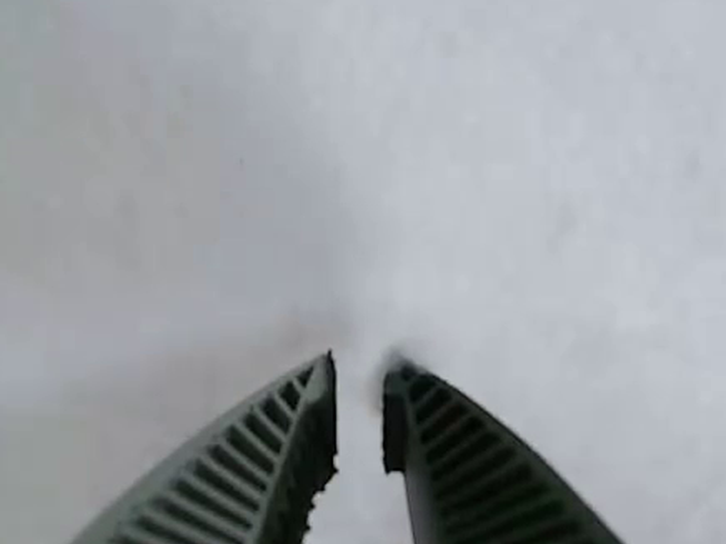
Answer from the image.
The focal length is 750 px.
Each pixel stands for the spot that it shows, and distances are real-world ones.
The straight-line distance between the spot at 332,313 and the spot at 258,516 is 5.2 cm.
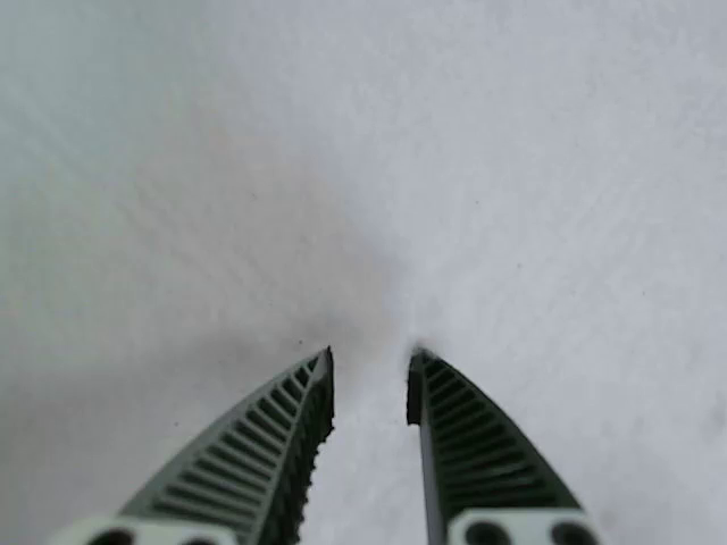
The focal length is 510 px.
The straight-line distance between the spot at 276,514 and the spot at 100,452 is 8.0 cm.
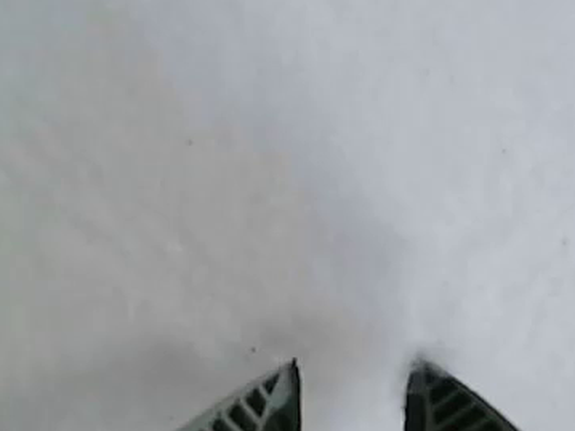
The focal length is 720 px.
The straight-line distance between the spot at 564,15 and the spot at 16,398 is 13.1 cm.
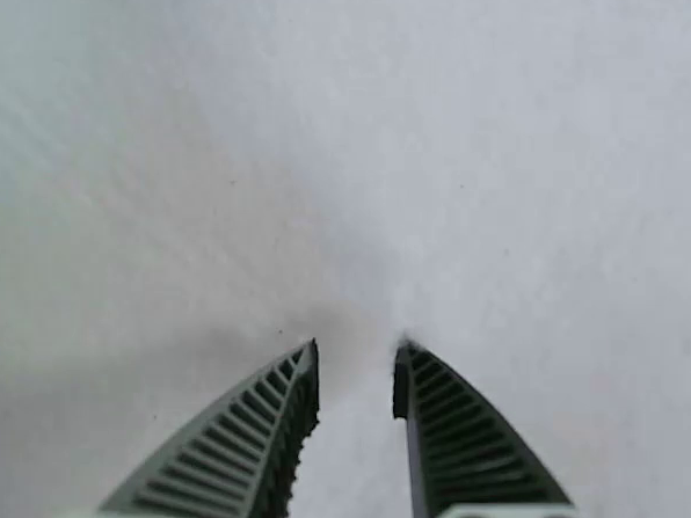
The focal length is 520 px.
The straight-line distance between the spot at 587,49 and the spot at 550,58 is 1.1 cm.
